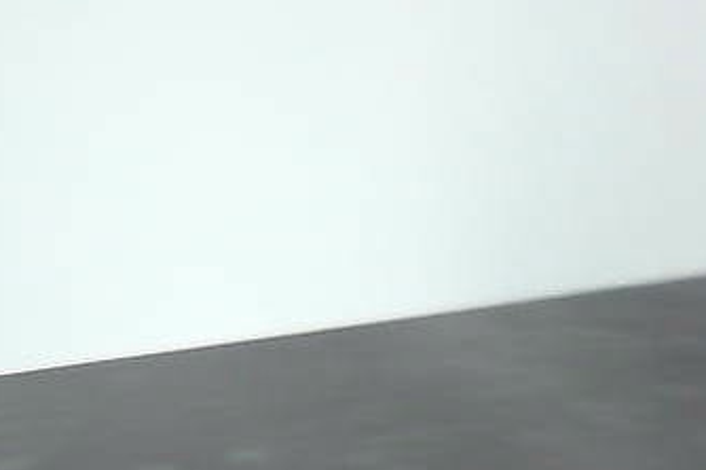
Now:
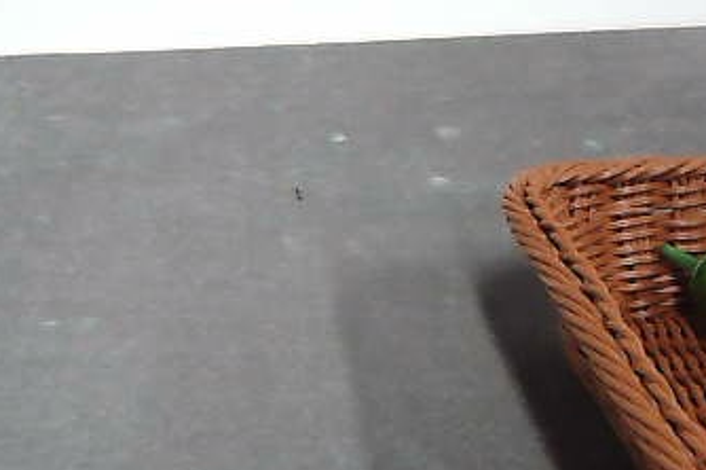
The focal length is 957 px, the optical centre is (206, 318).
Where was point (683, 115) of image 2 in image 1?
[427, 418]
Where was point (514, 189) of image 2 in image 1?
out of view
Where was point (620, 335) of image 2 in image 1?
out of view
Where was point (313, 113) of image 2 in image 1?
[130, 443]
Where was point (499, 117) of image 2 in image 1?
[284, 434]
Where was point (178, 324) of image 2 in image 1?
out of view
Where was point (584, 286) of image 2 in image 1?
out of view
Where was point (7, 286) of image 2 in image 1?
out of view
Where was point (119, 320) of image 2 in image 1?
out of view
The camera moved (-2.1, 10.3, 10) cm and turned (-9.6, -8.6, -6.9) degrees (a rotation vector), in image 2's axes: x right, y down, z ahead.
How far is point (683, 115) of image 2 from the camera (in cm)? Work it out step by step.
Same point in image 1: (427, 418)
Lens distortion: small
Without the rotation = (427, 418) rotated by (9.6, 8.6, 6.9) degrees = (578, 294)
Parallax in y = 294 - 115 = 179 px
Pixels from centre = 294 - 318 = -24 px
Depth = (focal length × move down - pixels from centre × move ahead) / parallax = (957 × 10.3 - (-24) × 10) / 179 = (9857.1 - (-240)) / 179 = 10097.1 / 179 = 56.4 cm
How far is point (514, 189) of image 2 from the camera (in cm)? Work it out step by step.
Same point in image 1: out of view, so can't triangulate
Depth by eye ≈ 36.1 cm
